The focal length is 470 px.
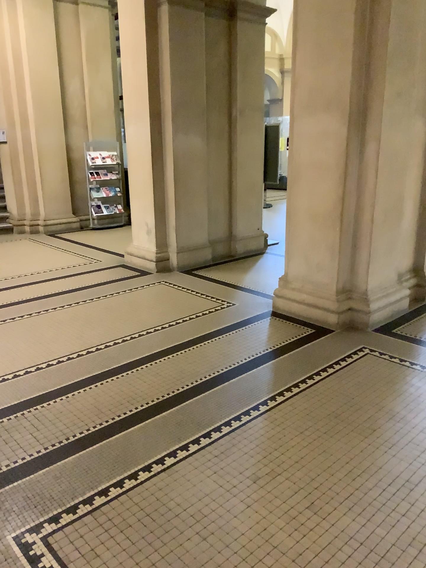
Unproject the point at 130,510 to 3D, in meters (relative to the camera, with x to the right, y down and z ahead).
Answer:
(-0.35, 1.00, 2.04)

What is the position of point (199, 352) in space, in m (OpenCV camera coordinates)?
(-0.10, 0.58, 3.62)

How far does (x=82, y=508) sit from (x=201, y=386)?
3.96ft

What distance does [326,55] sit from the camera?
369cm

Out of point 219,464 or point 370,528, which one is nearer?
point 370,528

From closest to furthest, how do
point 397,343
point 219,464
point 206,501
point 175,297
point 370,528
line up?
point 370,528, point 206,501, point 219,464, point 397,343, point 175,297

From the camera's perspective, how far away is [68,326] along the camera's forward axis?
414cm

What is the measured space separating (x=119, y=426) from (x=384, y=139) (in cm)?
302

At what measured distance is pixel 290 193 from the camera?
4.23 m

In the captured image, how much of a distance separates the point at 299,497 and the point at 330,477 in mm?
214

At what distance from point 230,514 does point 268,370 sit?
1.39 metres

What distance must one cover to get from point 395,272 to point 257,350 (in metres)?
1.56

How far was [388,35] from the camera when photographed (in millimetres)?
3689

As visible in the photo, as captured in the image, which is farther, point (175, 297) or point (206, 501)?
point (175, 297)

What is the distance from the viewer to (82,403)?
2895 millimetres

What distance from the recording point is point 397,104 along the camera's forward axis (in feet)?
12.6

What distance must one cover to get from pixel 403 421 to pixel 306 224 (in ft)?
6.45

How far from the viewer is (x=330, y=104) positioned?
3777 millimetres

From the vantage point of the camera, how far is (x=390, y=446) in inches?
96.5

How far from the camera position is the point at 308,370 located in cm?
330

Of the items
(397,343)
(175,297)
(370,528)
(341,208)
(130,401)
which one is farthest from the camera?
(175,297)

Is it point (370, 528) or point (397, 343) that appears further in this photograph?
point (397, 343)

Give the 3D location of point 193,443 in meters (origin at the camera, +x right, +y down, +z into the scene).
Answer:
(-0.10, 0.88, 2.49)
